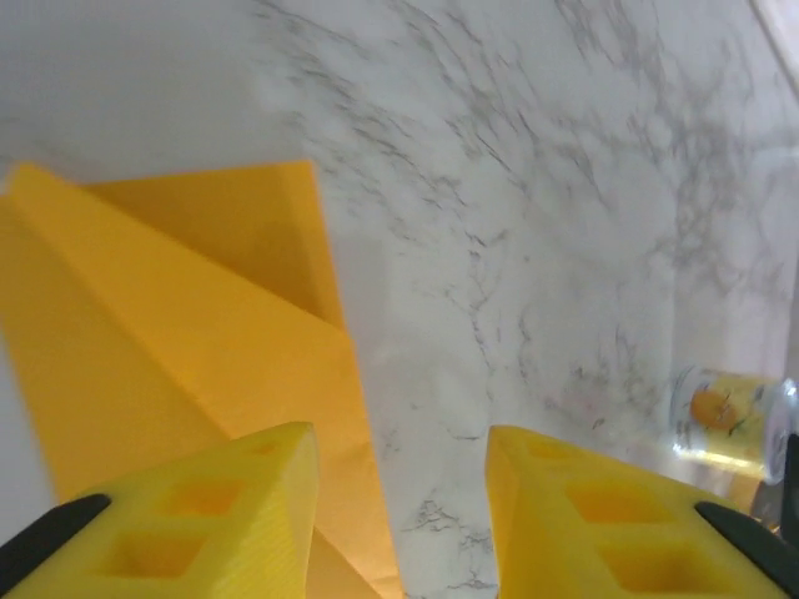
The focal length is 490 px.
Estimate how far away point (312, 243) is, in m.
0.174
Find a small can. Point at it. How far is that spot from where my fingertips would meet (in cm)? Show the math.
Where the fingertips would meet: pixel (402, 449), depth: about 9.5 cm
Small can: pixel (733, 421), depth: about 34.2 cm
Forward = object depth - fingertip depth = 34.2 - 9.5 = 24.7 cm
Right of the fingertips: about 23.6 cm
Down from the fingertips: about 5.8 cm
Straight-line distance = sqrt(forward^2 + right^2 + down^2) = sqrt(24.7^2 + 23.6^2 + 5.8^2) = 34.7 cm
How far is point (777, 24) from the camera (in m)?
0.478
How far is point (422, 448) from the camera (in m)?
0.212
